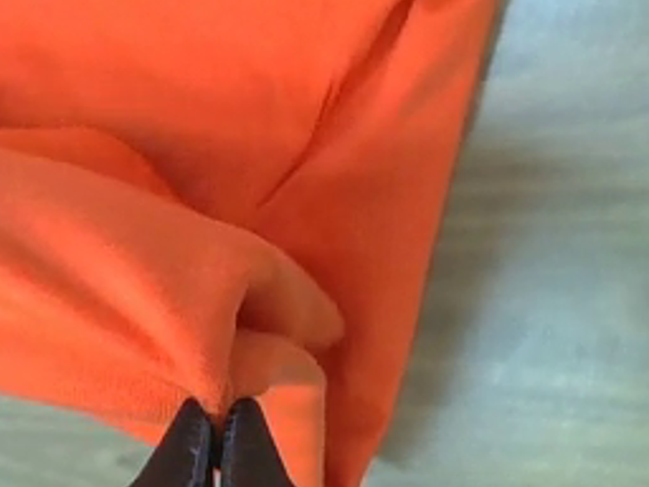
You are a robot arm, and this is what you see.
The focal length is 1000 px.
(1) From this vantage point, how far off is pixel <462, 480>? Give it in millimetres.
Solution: roughly 299 millimetres
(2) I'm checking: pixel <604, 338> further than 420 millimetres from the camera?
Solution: no
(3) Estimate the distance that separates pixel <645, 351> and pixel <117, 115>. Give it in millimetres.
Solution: roughly 168 millimetres
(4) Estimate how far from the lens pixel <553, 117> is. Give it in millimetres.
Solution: roughly 265 millimetres
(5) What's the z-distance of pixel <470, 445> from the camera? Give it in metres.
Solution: roughly 0.295 metres
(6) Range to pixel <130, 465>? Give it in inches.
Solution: roughly 13.9 inches
